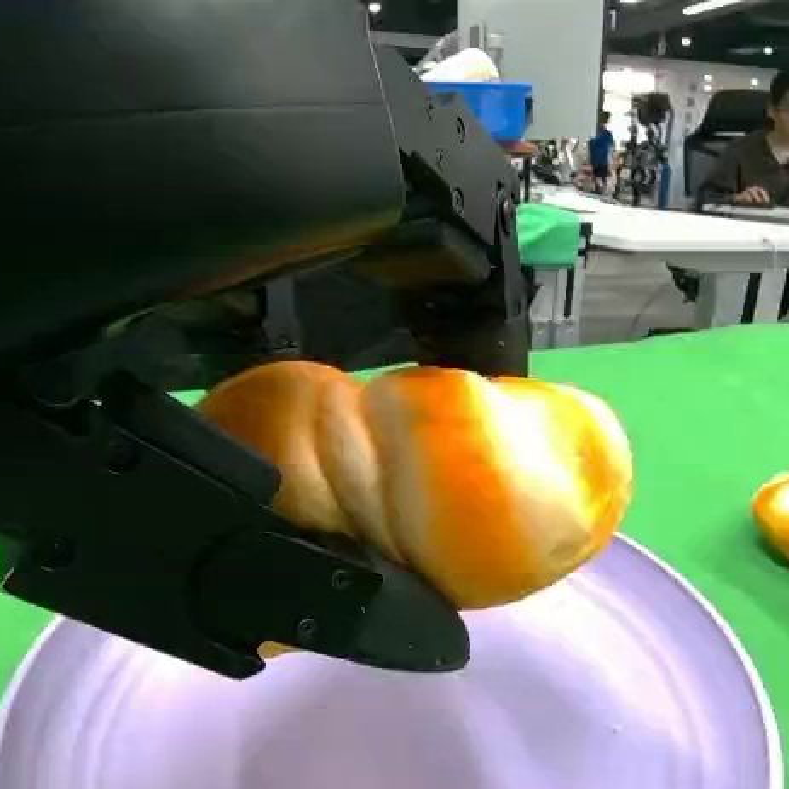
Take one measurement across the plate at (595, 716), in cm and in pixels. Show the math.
Physical size ≈ 19.2 cm
Edges: (16, 677), (757, 677)
Apparent size = 757 - 16 = 741 px
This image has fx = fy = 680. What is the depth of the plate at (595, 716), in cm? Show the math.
Depth = focal length · physical size / apparent size = 680 · 19.2 / 741 = 17.6 cm
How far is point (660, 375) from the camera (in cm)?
51.1
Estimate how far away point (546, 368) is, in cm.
52.8
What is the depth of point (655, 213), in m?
1.361
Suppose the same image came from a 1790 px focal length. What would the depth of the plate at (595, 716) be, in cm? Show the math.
Depth = focal length · physical size / apparent size = 1790 · 19.2 / 741 = 46.4 cm
